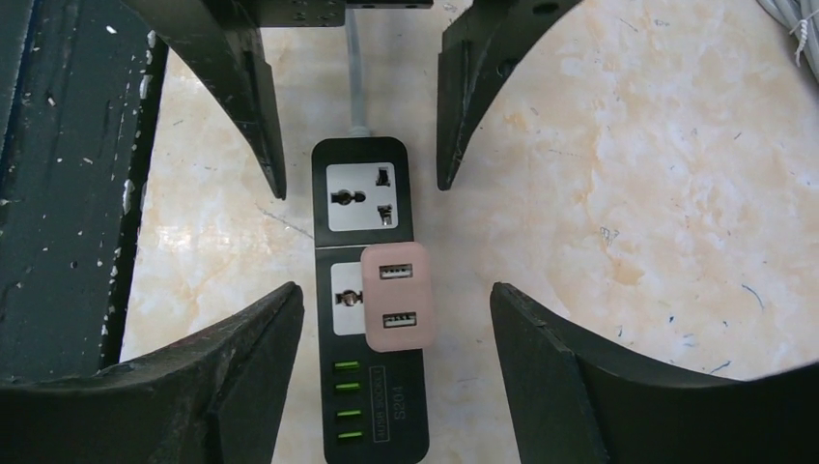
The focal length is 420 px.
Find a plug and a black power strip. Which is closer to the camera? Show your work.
Plug: pixel (399, 311), depth ≈ 15.5 cm
Black power strip: pixel (374, 391), depth ≈ 19.3 cm
Comparison: 15.5 < 19.3
Closer: plug
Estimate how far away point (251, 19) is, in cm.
17.1
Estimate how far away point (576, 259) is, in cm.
24.7
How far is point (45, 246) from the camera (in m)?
0.214
